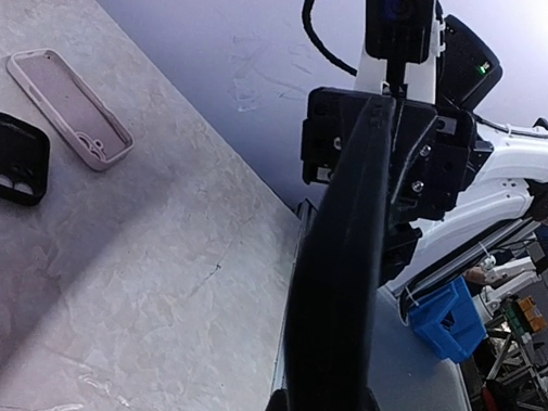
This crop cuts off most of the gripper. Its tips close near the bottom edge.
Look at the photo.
Where does the black case near x=7, y=148 lie vertically with respect to the gripper's line of approach, according to the wrist camera? Answer: Up 3.5 cm.
What's the remaining forward stroke to the black case near x=7, y=148? Answer: 15.9 cm.
whats the distance to the pink case near x=67, y=102 from the gripper fingers Answer: 35.7 cm.
how much do we shift the wrist sideways to center the fingers on the black case near x=7, y=148 Answer: Left 23.0 cm.
